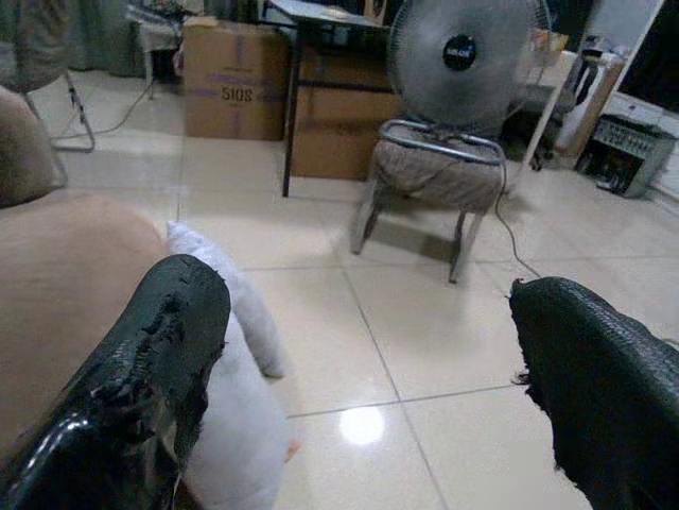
d(the point at (187, 410), the point at (261, 332)) (millimeters) = 883
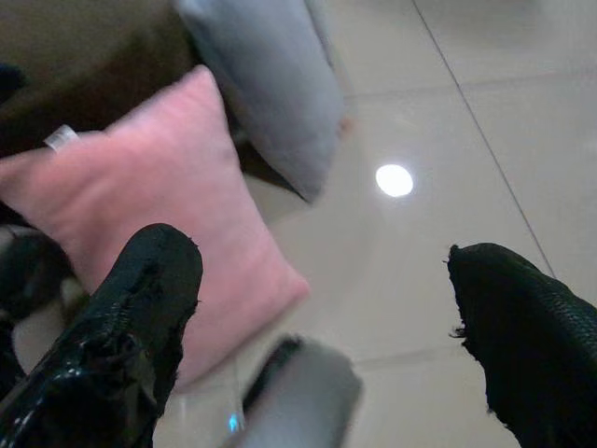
d(the point at (207, 122), the point at (34, 259)) (millimeters) = 239
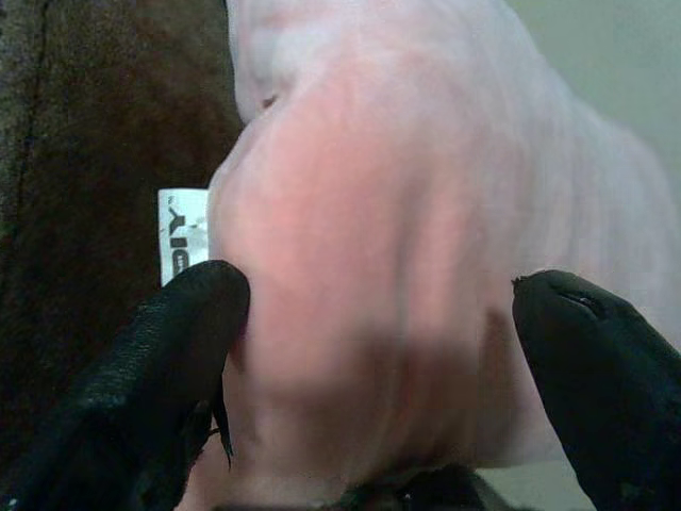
d(the point at (486, 120), the point at (450, 201)) (millimeters) = 35
